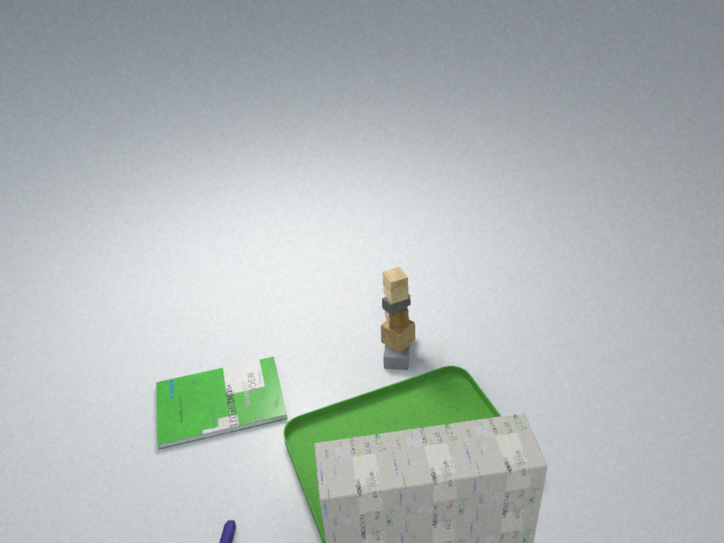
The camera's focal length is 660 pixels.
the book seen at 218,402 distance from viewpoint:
99.5 centimeters
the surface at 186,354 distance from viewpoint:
109.9 centimeters
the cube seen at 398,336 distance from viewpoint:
101.6 centimeters
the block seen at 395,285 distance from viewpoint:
97.4 centimeters
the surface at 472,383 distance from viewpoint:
99.8 centimeters
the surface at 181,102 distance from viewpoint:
197.8 centimeters
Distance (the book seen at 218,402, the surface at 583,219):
81.8 centimeters
